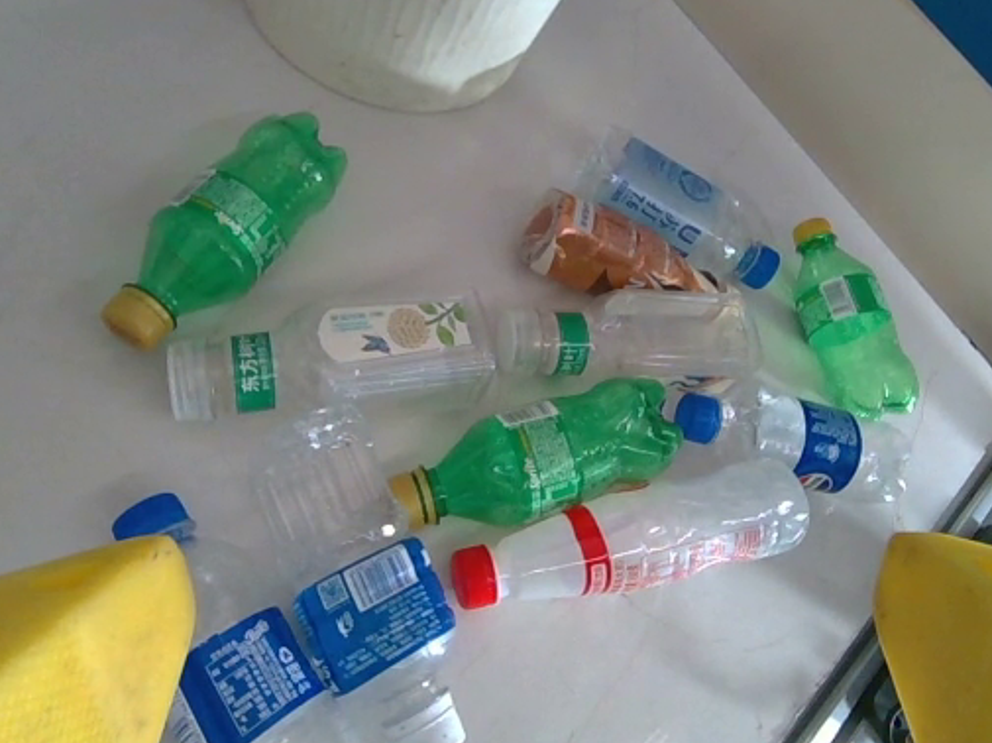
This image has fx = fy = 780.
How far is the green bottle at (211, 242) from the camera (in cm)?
41.9
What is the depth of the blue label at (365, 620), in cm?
32.6
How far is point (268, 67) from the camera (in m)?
0.53
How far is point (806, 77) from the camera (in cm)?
77.6
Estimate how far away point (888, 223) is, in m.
0.77
